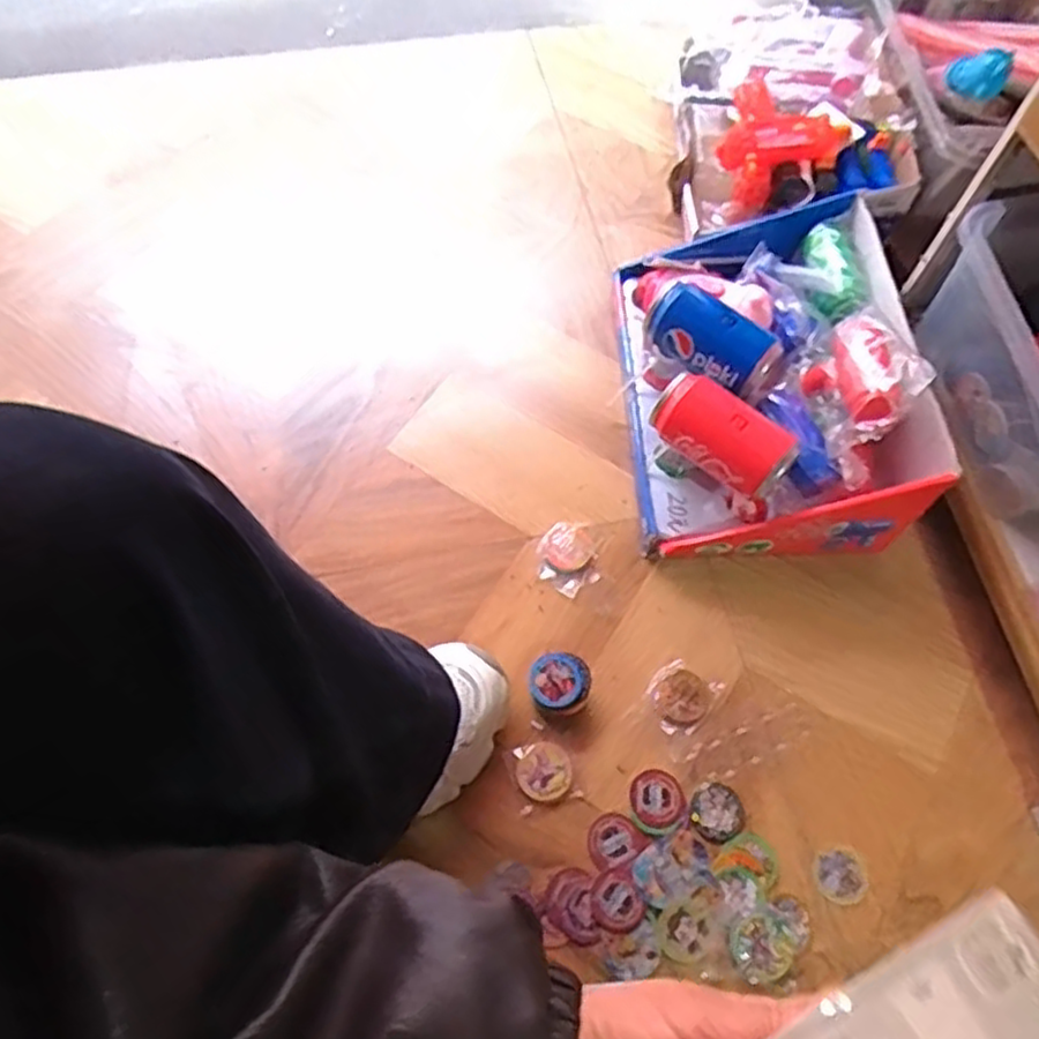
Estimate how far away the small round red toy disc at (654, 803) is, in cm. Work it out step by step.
Edge pixels: (655, 768), (655, 837)
True size ≈ 5.9 cm
Apparent size = 837 - 768 = 69 px
Focal length ≈ 790 px
Depth = focal length · true size / apparent size = 790 · 5.9 / 69 = 67.6 cm
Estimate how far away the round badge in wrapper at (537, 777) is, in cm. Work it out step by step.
Edge pixels: (541, 740), (541, 806)
True size ≈ 5.7 cm
Apparent size = 806 - 740 = 66 px
Depth = focal length · true size / apparent size = 790 · 5.7 / 66 = 68.2 cm
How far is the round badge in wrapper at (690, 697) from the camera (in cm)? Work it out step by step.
Edge pixels: (696, 672), (663, 730)
True size ≈ 6.0 cm
Apparent size = √((696 - 663)² + (730 - 672)²) = 67 px
Depth = focal length · true size / apparent size = 790 · 6.0 / 67 = 70.7 cm
